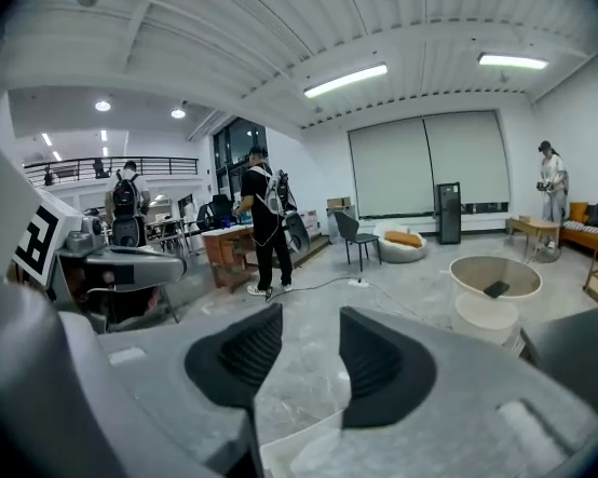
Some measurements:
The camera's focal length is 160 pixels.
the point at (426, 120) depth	2424 mm
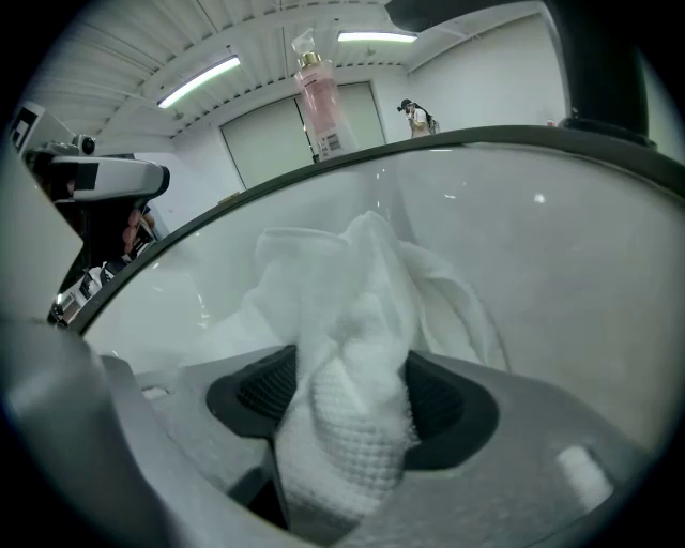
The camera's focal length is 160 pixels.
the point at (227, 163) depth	2767 mm
